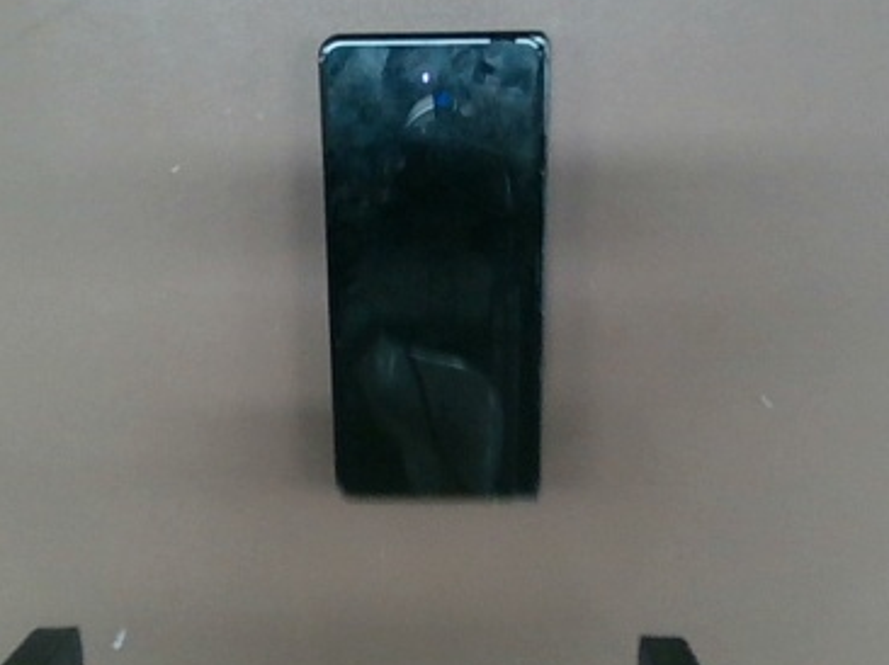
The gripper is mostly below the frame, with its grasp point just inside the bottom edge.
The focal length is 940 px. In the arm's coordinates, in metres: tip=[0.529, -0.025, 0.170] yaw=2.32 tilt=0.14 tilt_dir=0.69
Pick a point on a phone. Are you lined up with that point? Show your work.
Phone: at (433, 117)
Going straight down, the gripper lands at: (398, 371)
Error right in the picture ≈ 0.013 m
Error up in the picture ≈ 0.084 m
Picture right, in the arm's axes = (cos(yaw), sin(yaw)) = (cos(2.32), sin(2.32)) = (-0.681, 0.732)
Picture up, in the arm's axes = (-sin(yaw), cos(yaw)) = (-0.732, -0.681)
Move = error right · picture right + error up · picture up = 0.013 · (-0.681, 0.732) + 0.084 · (-0.732, -0.681) = (-0.070, -0.048) m
Goal = tip + move = (0.529, -0.025) + (-0.070, -0.048) = (0.459, -0.073) m
Distance to move = √((-0.070)² + (-0.048)²) = 0.085 m
Lined up (within 0.02 m)? 0.085 ≥ 0.02, so no
